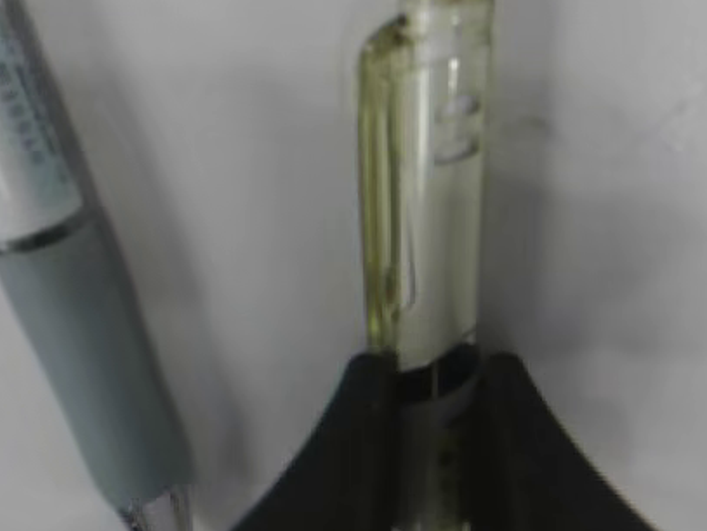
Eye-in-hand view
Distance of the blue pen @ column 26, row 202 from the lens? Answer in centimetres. Approximately 11.2 centimetres
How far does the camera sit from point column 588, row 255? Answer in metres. Approximately 0.111 metres
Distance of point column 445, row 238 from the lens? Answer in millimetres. Approximately 105 millimetres
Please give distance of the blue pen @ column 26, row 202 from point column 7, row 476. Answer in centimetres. Approximately 4.3 centimetres
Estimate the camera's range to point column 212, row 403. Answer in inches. Approximately 4.9 inches
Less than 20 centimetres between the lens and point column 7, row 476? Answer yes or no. Yes
